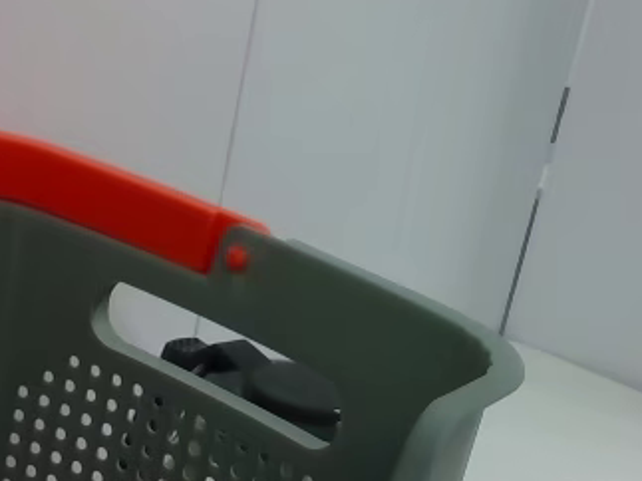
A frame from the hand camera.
At what distance from the camera does the point at <460, 249> appear? Tell me briefly.
=> 86.3 cm.
From where the camera stands, is the point at <330, 330> or the point at <639, 22> closer? Tell me briefly.
=> The nearer one is the point at <330, 330>.
Which has the larger depth value, the point at <637, 269> or the point at <271, 62>? Tell me briefly.
=> My answer is the point at <637, 269>.
Along the camera's depth axis, how much farther is the point at <330, 181> than the point at <122, 358>? Tell me briefly.
=> 25.4 cm, approximately.
The point at <271, 62> to the point at <460, 249>, how far? Tell me briefly.
=> They're about 29.2 cm apart.
